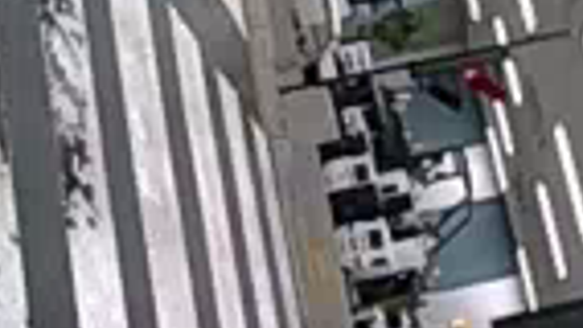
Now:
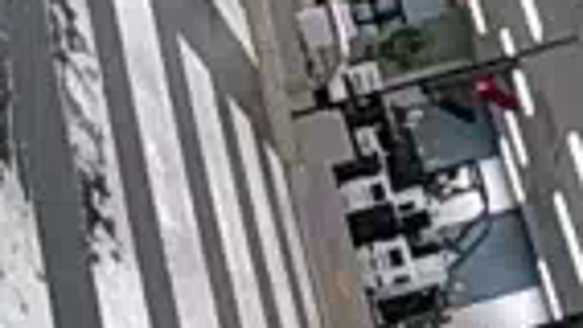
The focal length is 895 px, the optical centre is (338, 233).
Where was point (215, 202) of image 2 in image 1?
[196, 173]
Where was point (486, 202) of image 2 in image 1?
[469, 189]
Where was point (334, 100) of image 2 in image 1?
[323, 78]
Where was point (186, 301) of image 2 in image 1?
[161, 270]
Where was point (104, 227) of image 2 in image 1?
[82, 193]
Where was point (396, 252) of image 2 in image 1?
[375, 233]
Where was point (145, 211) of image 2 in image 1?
[125, 178]
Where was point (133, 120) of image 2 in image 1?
[117, 85]
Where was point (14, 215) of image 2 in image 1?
out of view
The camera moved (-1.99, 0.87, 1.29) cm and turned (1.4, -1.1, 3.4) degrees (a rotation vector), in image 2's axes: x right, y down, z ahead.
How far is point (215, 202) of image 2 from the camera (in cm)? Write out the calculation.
Match in image 1: (196, 173)
Lens distortion: small
With the camera's turn undone = (196, 173) rotated by (-1.4, 1.1, -3.4) degrees = (211, 203)
Shift in x = 211 - 215 = -4 px, too small to triangulate
Depth ≈ 457.5 cm
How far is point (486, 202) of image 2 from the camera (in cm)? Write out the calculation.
Match in image 1: (469, 189)
Lens distortion: small
With the camera's turn undone = (469, 189) rotated by (-1.4, 1.1, -3.4) degrees = (484, 203)
Shift in x = 484 - 486 = -2 px, too small to triangulate
Depth ≈ 885.9 cm
